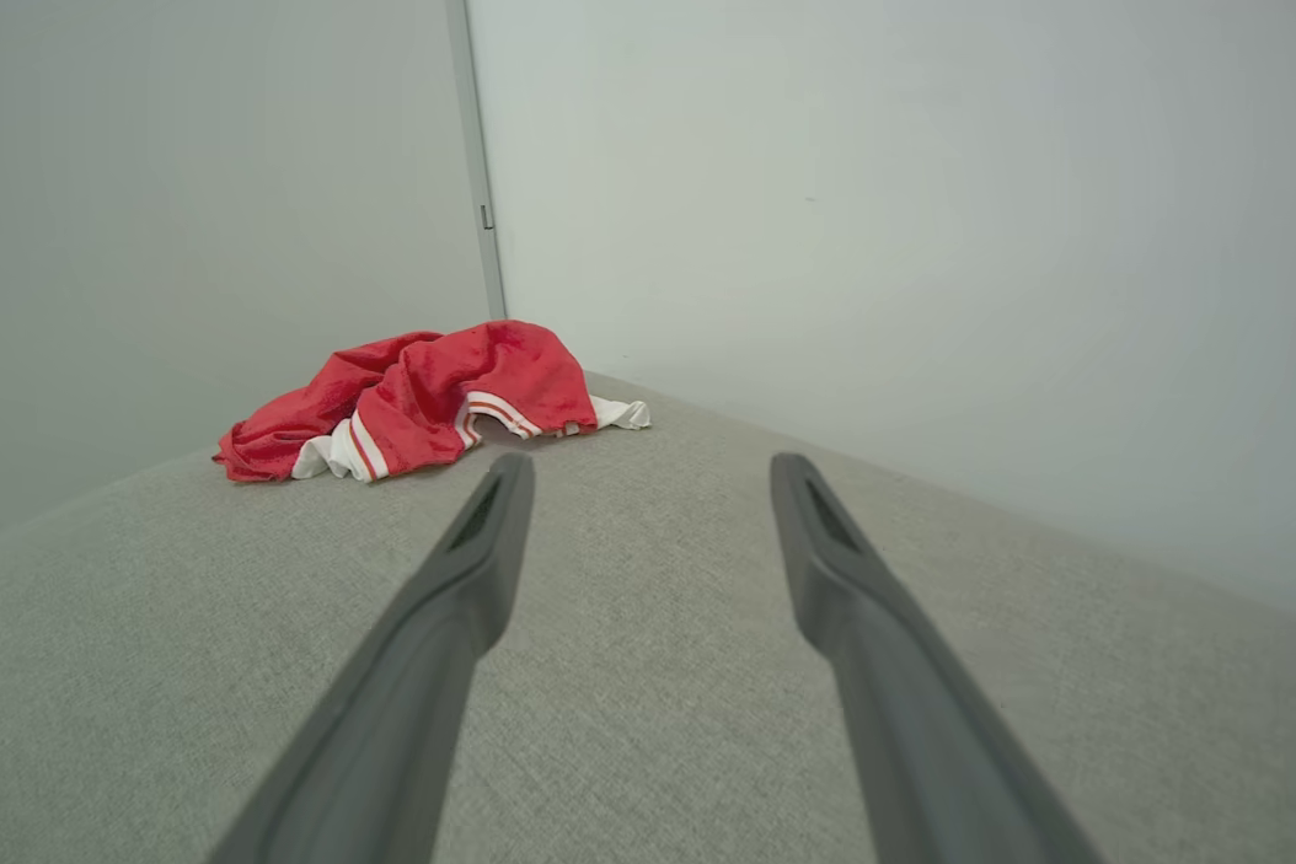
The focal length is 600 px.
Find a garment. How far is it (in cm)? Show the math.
Location: (376, 422)
Endpoints: (220, 440), (581, 369)
Span in the image = √((581 - 220)² + (440 - 369)²) = 368 px
Actual span ≈ 26.1 cm
Depth = focal length × actual span / span in the image = 600 × 26.1 / 368 = 42.6 cm
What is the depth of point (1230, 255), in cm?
40.1
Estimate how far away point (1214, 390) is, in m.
0.431
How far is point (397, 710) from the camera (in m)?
0.064
